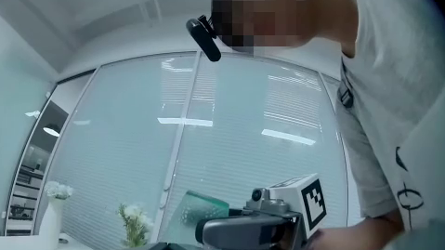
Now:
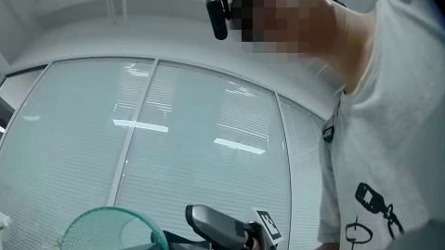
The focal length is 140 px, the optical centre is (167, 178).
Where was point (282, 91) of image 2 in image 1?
[326, 70]
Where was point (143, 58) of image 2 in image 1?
[185, 51]
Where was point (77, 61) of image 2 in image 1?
[124, 62]
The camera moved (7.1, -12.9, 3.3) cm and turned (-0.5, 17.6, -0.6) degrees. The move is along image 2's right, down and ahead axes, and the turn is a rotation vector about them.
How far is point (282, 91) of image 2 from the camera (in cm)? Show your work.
Match in image 1: (326, 70)
Lens distortion: too large to triangulate
Estimated depth ≈ 97.3 cm
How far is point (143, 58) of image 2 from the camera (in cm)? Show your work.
Match in image 1: (185, 51)
Lens distortion: too large to triangulate
Estimated depth ≈ 91.8 cm
